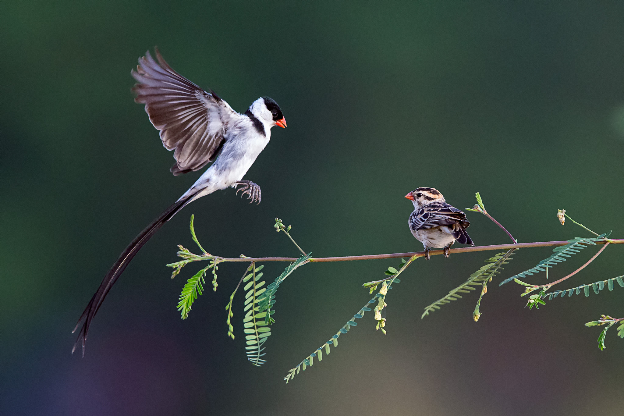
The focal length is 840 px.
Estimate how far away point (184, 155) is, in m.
0.951
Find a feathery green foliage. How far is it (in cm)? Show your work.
Pixel: (356, 316)
Endpoints: (286, 383), (415, 259)
Span in pixels = √((415 − 286)² + (383 − 259)²) = 179 px
Real span ≈ 15.5 cm
Distance from the camera = focal length × real span / span in pixels = 840 × 15.5 / 179 = 72.7 cm
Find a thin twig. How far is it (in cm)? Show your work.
Pixel: (574, 272)
Endpoints: (533, 289), (610, 243)
Span in pixels = √((610 − 533)² + (289 − 243)²) = 90 px
Real span ≈ 7.7 cm
Distance from the camera = focal length × real span / span in pixels = 840 × 7.7 / 90 = 71.9 cm
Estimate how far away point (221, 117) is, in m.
0.974
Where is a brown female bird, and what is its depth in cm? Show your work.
Pixel: (436, 221)
Endpoints: (411, 191), (470, 245)
Span in pixels = √((470 − 411)² + (245 − 191)²) = 80 px
Real span ≈ 9.2 cm
Distance from the camera = focal length × real span / span in pixels = 840 × 9.2 / 80 = 96.6 cm
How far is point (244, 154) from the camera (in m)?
0.941
